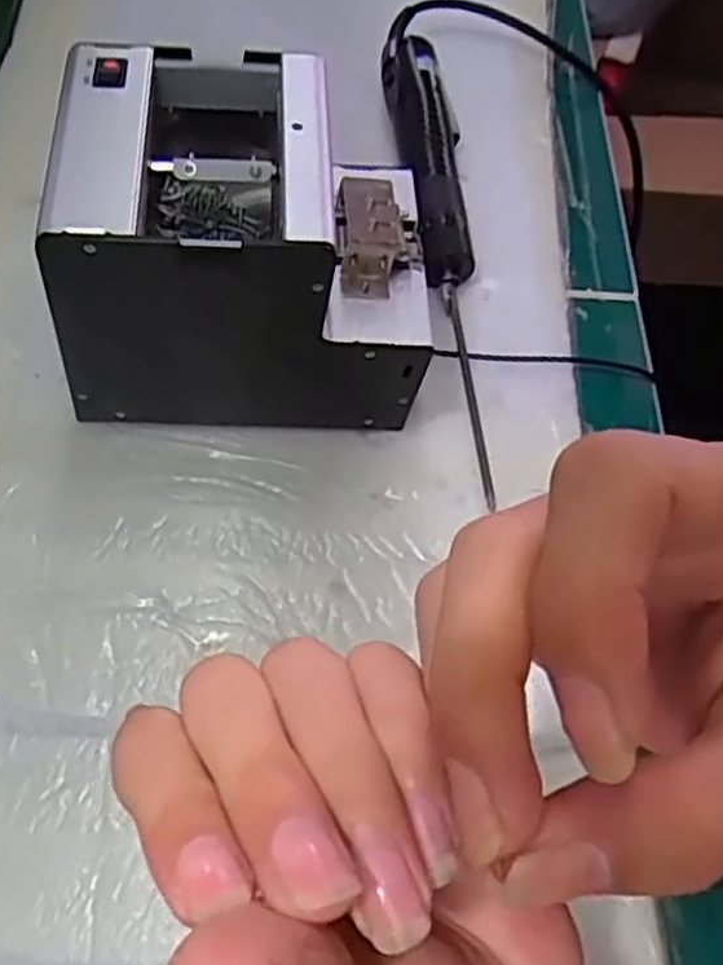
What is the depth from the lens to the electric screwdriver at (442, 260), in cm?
50.7
